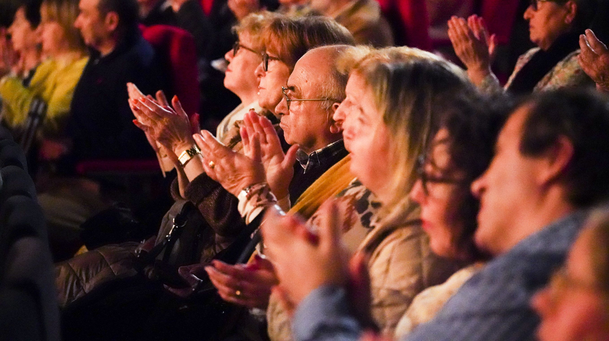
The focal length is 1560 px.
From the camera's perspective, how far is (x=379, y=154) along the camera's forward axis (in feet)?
9.37

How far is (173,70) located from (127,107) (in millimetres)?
277

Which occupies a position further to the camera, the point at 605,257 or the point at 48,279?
the point at 48,279

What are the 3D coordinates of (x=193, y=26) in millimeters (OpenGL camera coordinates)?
(-644, 834, -9039)

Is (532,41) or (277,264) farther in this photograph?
(532,41)

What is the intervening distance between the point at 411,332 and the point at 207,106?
6424 millimetres

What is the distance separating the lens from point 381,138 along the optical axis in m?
2.85

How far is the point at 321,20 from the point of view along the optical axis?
4879 millimetres

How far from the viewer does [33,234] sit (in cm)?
288

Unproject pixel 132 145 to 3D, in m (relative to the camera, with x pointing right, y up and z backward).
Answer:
(-0.78, 0.11, -7.03)

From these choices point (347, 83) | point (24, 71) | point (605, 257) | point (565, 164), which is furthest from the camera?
point (24, 71)

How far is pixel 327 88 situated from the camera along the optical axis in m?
4.17

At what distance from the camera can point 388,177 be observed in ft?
9.42

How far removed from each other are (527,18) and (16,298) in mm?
3779

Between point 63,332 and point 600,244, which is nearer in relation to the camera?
point 600,244

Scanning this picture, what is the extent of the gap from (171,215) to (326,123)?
28.4 inches

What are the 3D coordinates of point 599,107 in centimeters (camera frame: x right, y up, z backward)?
(38, 8, -199)

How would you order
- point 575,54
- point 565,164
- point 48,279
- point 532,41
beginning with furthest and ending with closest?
point 532,41 → point 575,54 → point 48,279 → point 565,164

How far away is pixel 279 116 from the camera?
16.3ft

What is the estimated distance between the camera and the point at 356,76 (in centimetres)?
318

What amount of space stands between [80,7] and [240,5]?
33.1 inches

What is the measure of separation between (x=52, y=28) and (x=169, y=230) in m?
3.70

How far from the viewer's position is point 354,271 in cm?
214
